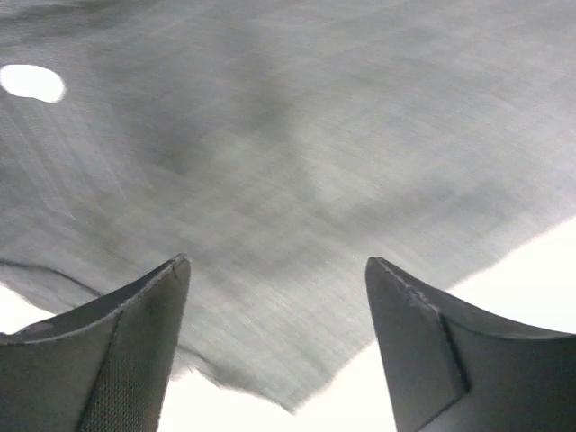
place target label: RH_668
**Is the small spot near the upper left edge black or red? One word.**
White

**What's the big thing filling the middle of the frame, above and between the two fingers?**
It's a piece of dark grey fabric.

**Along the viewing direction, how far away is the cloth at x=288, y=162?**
7.2 inches

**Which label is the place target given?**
The place target label is RH_668.

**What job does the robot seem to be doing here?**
Handling or folding fabric

